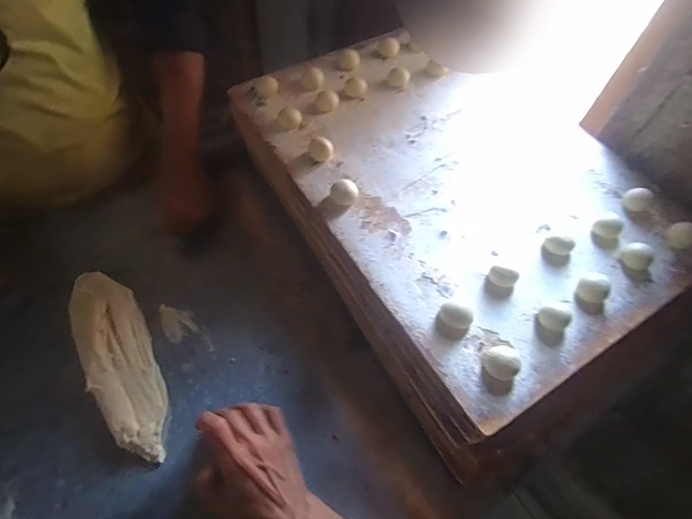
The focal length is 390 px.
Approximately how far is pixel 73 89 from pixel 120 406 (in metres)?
0.427

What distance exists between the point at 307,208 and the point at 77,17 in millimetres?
381

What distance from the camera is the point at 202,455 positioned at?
1.387ft

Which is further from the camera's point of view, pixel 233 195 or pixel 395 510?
pixel 233 195

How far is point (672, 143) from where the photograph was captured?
1.762 feet

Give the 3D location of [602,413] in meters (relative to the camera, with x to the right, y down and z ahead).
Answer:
(0.562, 0.339, 0.887)

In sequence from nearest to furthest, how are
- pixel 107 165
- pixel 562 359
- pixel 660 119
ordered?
pixel 562 359 < pixel 660 119 < pixel 107 165

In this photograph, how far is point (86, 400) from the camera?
455mm

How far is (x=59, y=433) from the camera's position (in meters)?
0.440

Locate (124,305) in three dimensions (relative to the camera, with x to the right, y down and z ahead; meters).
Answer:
(-0.288, 0.060, 0.504)

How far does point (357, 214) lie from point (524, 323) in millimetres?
229

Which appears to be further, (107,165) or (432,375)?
(107,165)

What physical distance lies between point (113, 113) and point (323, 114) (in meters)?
0.320

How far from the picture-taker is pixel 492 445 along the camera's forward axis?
408 mm

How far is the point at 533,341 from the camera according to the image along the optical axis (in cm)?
42.1

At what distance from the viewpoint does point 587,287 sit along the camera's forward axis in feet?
1.455

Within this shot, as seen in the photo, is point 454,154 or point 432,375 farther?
point 454,154

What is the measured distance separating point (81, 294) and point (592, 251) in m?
0.641

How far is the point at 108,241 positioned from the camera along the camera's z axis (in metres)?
0.561

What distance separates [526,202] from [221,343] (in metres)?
0.437

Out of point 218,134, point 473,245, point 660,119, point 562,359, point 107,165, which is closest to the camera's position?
point 562,359

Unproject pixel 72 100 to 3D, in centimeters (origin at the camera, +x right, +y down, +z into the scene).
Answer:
(-37.9, -22.0, 53.4)

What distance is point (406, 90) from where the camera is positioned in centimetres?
64.6
